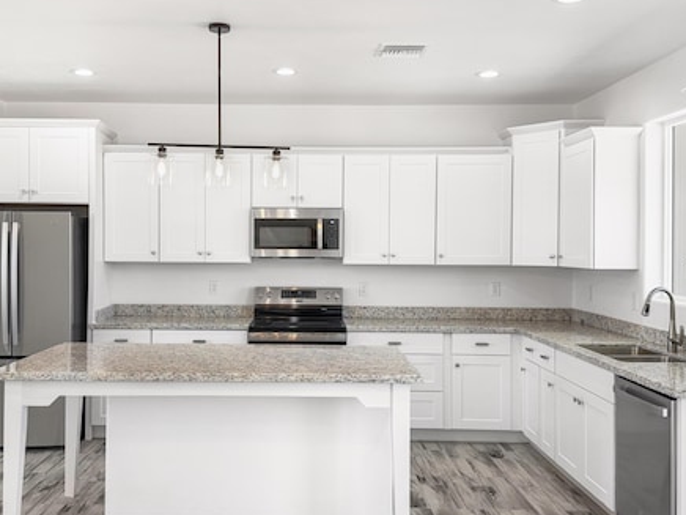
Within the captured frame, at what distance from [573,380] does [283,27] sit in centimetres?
258

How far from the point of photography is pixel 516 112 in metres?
5.69

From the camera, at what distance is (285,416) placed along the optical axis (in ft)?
10.7

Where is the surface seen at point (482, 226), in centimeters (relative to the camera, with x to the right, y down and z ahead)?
(106, -24, 532)

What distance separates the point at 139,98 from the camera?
5351 millimetres

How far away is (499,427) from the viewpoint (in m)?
5.07

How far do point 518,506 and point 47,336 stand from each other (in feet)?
10.9

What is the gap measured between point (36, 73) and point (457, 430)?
13.0 ft

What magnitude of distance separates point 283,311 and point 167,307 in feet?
3.23

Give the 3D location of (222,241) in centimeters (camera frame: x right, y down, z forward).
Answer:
(-95, -12, 524)

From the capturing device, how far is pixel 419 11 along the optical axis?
345cm

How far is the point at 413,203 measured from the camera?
5.33 meters

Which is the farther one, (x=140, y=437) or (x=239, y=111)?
(x=239, y=111)

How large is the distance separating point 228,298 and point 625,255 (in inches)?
117

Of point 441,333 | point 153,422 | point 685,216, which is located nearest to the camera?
point 153,422

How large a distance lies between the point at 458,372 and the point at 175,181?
2.59 m

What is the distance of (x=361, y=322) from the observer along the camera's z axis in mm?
5347

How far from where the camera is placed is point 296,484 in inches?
130

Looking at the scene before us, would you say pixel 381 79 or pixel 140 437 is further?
pixel 381 79

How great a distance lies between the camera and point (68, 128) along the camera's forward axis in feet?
16.0

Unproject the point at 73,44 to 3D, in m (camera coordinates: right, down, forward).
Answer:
(-1.58, -1.25, 3.89)

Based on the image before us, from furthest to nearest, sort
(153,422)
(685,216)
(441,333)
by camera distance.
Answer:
1. (441,333)
2. (685,216)
3. (153,422)

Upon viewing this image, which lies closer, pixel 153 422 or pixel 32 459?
pixel 153 422
